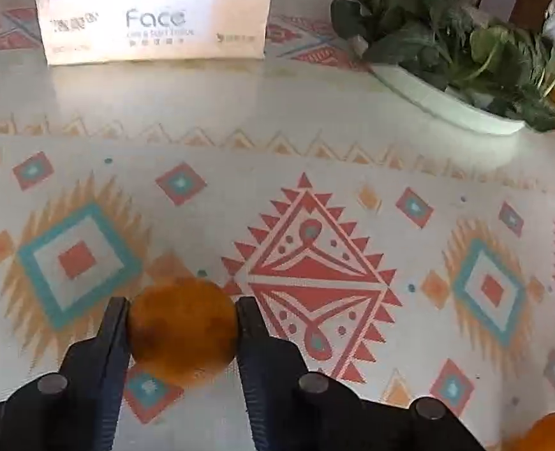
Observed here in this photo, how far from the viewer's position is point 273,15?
29.7cm

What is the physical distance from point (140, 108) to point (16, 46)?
0.436 feet

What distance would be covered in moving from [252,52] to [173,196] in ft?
0.399

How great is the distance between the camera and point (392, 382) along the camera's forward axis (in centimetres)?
13.3

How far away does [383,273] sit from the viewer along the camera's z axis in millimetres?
161

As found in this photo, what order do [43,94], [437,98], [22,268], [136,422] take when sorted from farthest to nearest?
[437,98]
[43,94]
[22,268]
[136,422]

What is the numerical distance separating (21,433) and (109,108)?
0.176m

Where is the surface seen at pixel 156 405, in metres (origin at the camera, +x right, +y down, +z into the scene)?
(-0.036, 0.058, 0.112)

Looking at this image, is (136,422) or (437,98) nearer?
(136,422)

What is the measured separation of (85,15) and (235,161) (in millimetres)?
122

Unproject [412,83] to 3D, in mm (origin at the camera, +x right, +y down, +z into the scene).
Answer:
(91, -88, 232)

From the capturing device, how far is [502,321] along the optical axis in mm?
159

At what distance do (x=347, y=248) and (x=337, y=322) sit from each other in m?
0.035

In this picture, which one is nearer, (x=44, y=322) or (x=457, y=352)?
(x=44, y=322)

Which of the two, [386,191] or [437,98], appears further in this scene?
[437,98]

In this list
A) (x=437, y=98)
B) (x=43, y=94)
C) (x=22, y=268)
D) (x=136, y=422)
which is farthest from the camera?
(x=437, y=98)

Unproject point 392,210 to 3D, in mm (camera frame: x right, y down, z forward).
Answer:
(56, -7, 184)

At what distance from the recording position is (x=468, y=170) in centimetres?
21.9

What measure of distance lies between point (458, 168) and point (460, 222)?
0.045m

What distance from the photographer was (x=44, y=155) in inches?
6.38

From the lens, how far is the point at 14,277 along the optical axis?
0.123m

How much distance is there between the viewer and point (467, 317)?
0.156m

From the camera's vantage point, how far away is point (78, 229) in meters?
0.143
